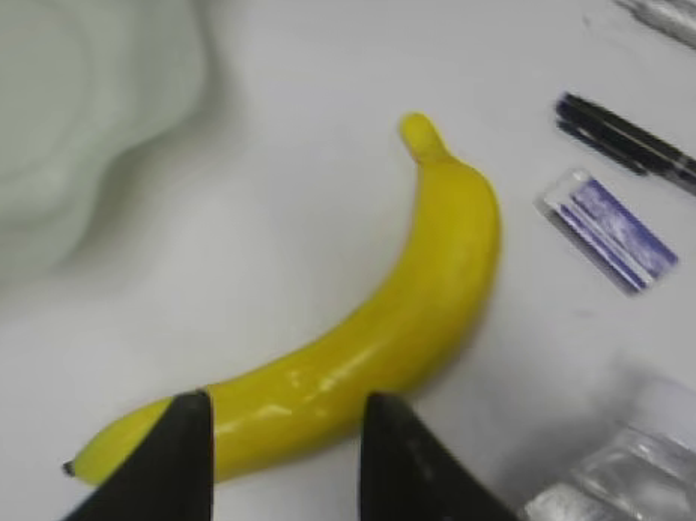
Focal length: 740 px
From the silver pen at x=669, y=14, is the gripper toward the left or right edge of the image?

Left.

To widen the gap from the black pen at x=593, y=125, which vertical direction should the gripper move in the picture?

Down.

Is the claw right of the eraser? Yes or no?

No.

